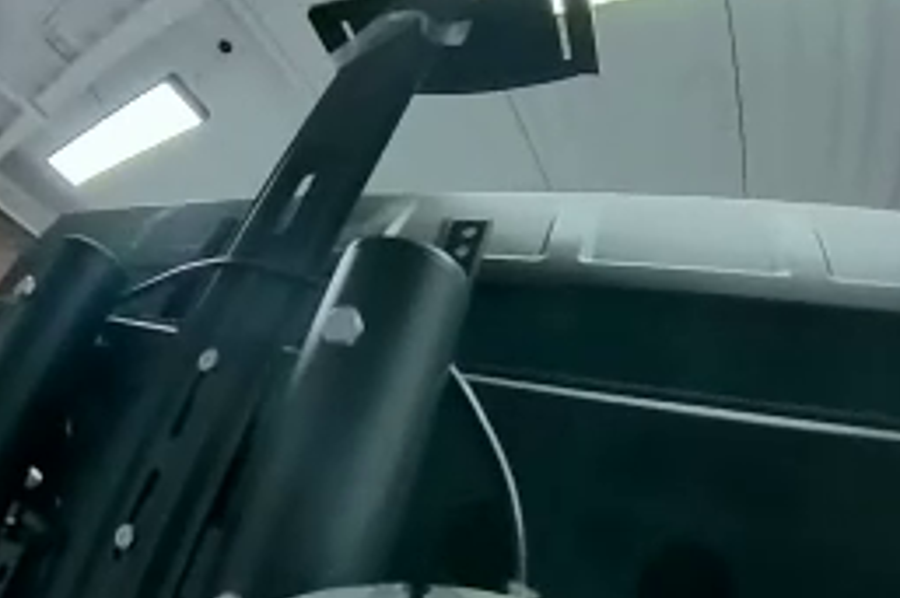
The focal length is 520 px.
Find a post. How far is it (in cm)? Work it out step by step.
Pixel: (344, 375)
Endpoints: (279, 403), (426, 449)
Size in pixels = sqrt((426 - 279)^2 + (449 - 403)^2) = 154 px
Real size ≈ 4.8 cm
Depth = focal length * real size / size in pixels = 520 * 4.8 / 154 = 16.2 cm
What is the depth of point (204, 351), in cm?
25.3
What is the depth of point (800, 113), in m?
1.341
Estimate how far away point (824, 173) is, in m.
1.467
